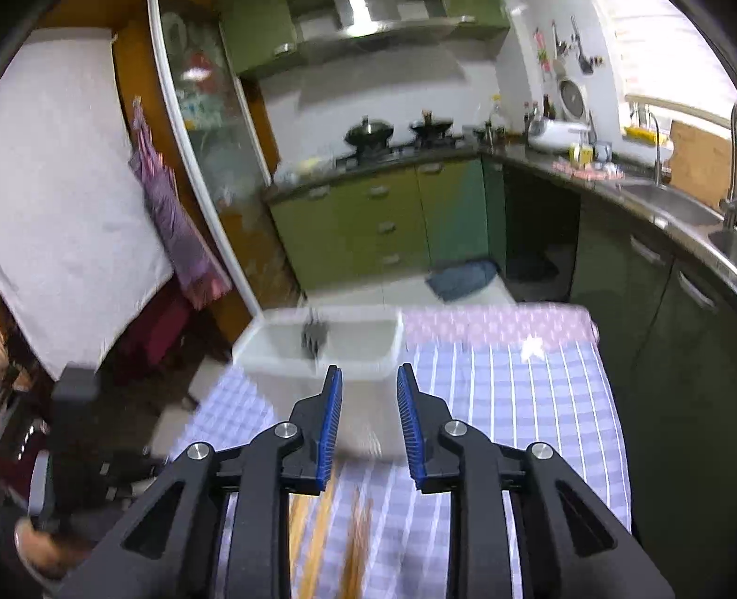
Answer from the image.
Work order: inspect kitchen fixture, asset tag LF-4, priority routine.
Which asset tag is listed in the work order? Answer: Asset tag LF-4
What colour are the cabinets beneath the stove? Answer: The cabinets beneath the stove are green.
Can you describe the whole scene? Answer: Two dark gripper fingers reach over a table with a checked cloth, where a container and some thin wooden sticks can be seen. Behind it is a kitchen with cabinets, a stove holding covered pans, and a sink along the right side. Another dark mechanical device is partly visible at the lower left, and an apron-like cloth hangs on the left.
Quick check: how far is the point at column 314, row 341 from point column 323, row 65 (feet)? Just the number. Answer: 7.0
Depth order question: does point column 573, row 454 come after point column 399, row 200 going away from the camera? Reply YES or NO. Answer: NO
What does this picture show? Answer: It shows a robot gripper's view of a cloth-covered table in a home kitchen.
Which is farther away in this picture, the point at column 314, row 341 or point column 164, row 144? Answer: point column 164, row 144
